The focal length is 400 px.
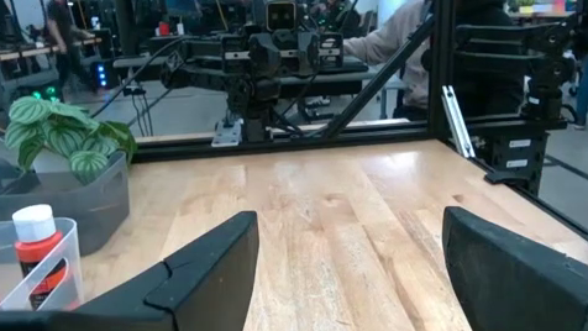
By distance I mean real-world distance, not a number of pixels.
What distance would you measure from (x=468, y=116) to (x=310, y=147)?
0.353m

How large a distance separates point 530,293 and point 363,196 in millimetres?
498

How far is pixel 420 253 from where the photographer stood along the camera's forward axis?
425 millimetres

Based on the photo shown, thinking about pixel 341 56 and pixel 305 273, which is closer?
pixel 305 273

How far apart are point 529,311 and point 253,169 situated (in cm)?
62.9

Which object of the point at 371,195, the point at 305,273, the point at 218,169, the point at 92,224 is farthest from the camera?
the point at 218,169

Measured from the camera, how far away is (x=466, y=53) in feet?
2.498

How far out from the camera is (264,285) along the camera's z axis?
392 mm

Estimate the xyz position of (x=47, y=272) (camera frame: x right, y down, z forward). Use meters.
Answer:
(-0.188, 0.082, 0.315)

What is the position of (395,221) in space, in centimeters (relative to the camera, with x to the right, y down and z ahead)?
(12.6, 6.9, 49.0)

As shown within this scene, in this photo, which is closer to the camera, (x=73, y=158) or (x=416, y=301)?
(x=416, y=301)

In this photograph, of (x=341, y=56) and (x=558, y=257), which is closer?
(x=558, y=257)

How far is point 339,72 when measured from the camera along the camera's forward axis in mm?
1204

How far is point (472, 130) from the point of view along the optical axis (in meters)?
0.790

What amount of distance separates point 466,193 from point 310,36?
314 mm

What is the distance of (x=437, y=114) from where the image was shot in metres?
0.768

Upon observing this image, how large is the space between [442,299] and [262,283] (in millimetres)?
169

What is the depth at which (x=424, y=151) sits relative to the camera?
0.720m

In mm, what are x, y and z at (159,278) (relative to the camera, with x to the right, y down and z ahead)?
(-23, 19, 69)

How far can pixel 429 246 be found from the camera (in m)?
0.436

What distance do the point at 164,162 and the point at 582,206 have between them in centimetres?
228.1

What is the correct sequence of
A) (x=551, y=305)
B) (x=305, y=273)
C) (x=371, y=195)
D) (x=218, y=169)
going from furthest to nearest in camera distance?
1. (x=218, y=169)
2. (x=371, y=195)
3. (x=305, y=273)
4. (x=551, y=305)

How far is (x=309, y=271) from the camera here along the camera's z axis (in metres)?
0.410
